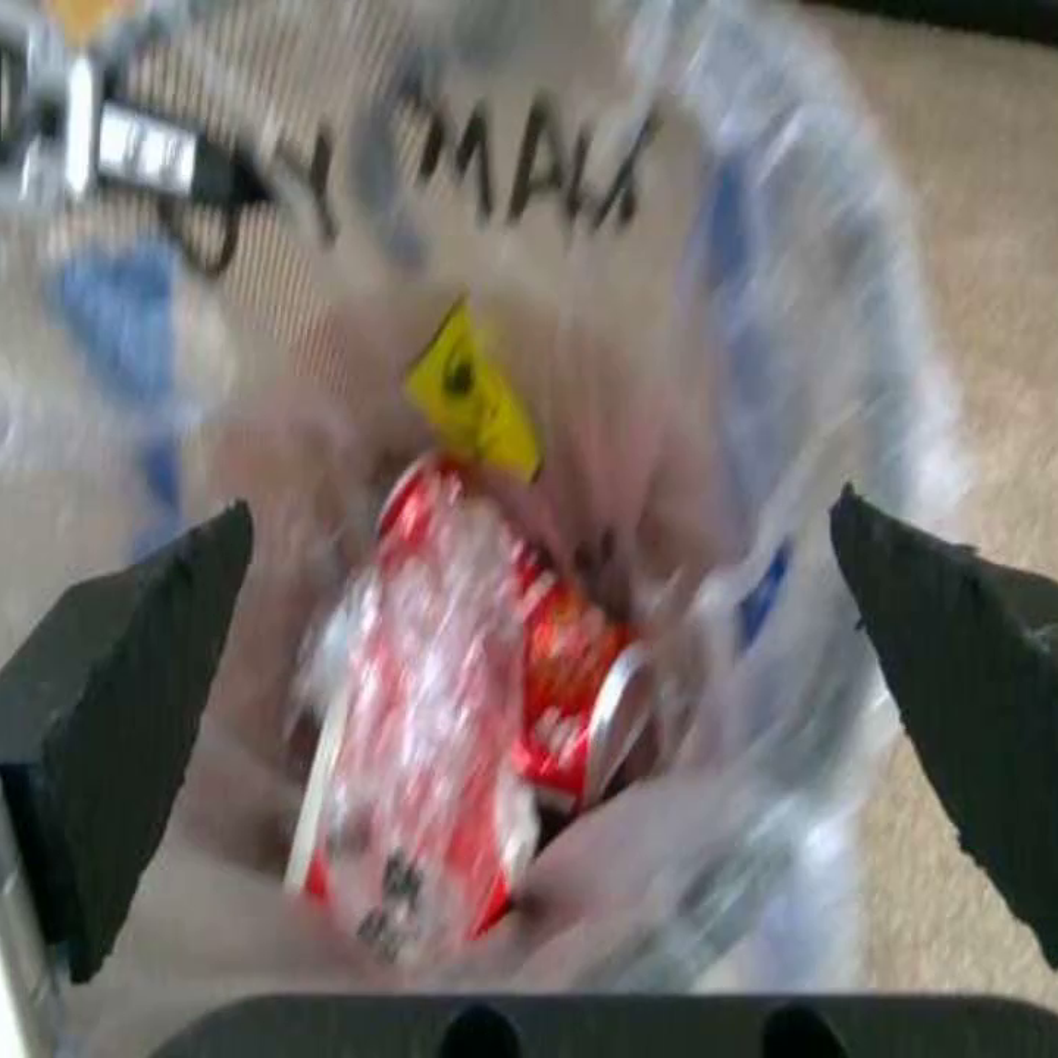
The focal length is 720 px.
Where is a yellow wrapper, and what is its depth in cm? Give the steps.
Pixel: (473, 390)
Edges: (432, 425), (508, 383)
Apparent size = √((508 - 432)² + (425 - 383)²) = 87 px
Actual size ≈ 3.3 cm
Distance = focal length · actual size / apparent size = 720 · 3.3 / 87 = 27.3 cm
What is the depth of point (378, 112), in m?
0.239
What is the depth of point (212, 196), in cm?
21.8
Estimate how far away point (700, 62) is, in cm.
19.3
